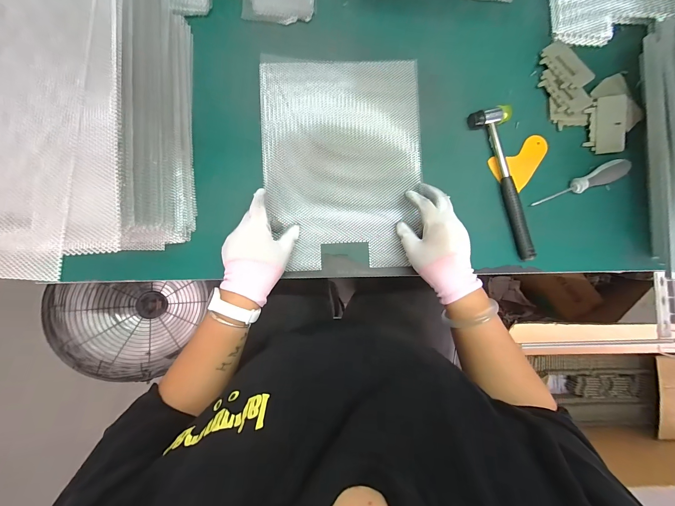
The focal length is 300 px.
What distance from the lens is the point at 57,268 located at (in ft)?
0.978

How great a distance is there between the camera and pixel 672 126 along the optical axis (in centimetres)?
39.7

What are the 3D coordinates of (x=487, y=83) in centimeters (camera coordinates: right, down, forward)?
(24.6, -27.8, 48.4)

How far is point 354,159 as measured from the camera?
1.575ft

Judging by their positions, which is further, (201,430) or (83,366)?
(83,366)

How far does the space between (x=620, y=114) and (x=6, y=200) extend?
810 millimetres

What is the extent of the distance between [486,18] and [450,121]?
16.8 centimetres

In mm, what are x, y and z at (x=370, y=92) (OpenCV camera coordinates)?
(53, -256, 472)

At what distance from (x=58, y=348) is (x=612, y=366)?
157.4 centimetres

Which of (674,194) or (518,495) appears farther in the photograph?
(674,194)

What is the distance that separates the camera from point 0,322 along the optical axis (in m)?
1.293

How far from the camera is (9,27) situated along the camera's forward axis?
0.320 m

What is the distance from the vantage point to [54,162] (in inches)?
12.16

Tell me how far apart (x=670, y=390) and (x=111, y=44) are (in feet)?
4.616

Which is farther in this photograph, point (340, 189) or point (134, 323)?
point (134, 323)

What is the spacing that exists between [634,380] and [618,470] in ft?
0.923

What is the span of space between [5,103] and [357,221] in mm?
426

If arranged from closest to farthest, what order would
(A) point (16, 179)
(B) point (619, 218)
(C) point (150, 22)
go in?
(A) point (16, 179), (C) point (150, 22), (B) point (619, 218)

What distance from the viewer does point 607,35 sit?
0.466 metres

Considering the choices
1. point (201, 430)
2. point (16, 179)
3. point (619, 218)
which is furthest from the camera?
point (619, 218)

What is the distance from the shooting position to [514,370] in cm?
38.8

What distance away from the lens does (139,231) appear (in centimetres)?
34.8

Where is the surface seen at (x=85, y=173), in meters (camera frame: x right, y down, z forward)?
(-0.260, -0.083, 0.308)
